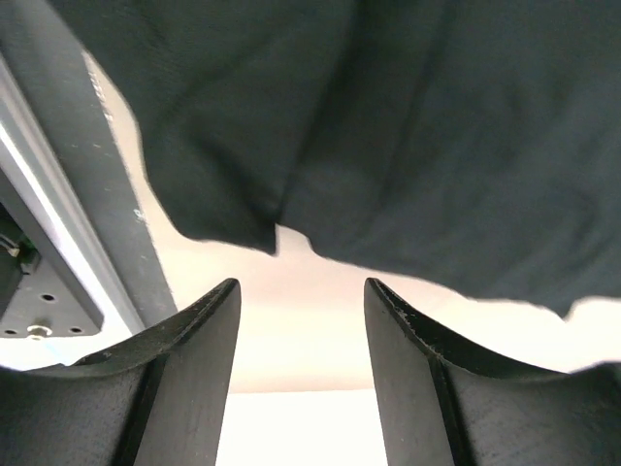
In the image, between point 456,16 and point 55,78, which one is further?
point 55,78

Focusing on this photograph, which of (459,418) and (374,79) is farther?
(374,79)

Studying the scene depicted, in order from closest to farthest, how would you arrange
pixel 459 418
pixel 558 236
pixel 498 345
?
pixel 459 418
pixel 558 236
pixel 498 345

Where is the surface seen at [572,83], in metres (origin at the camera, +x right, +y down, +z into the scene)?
(0.097, -0.056, 0.139)

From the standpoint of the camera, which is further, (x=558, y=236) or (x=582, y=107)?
(x=558, y=236)

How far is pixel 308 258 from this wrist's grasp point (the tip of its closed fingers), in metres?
0.070

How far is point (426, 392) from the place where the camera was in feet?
0.242

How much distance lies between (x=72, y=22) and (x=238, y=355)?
0.262 m

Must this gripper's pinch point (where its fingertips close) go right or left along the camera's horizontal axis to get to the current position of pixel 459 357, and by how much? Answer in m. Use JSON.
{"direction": "right", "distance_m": 0.034}

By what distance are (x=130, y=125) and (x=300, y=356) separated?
23.7cm

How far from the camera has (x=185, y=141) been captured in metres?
0.148

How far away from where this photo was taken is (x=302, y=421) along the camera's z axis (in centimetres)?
40.3

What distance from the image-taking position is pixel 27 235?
0.582 feet

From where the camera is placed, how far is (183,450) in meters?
0.081

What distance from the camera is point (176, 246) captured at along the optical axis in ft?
0.673

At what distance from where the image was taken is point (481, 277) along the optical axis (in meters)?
0.220

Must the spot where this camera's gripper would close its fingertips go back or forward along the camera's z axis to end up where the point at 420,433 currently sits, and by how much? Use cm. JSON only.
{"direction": "back", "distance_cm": 7.2}

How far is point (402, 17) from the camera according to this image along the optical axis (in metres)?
0.118

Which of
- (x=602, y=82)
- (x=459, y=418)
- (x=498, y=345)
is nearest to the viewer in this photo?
(x=459, y=418)

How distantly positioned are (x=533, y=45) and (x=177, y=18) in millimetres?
117

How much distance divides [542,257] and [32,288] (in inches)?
11.32

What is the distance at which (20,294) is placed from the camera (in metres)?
0.216

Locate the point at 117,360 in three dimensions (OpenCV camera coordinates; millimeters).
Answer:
(-37, 24, 73)

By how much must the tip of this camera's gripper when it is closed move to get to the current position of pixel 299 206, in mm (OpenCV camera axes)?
(-2, -34, 30)

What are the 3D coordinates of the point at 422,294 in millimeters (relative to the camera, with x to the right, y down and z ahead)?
(75, 39, 255)

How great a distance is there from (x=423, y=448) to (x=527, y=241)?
160 mm

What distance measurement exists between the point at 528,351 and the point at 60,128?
384 millimetres
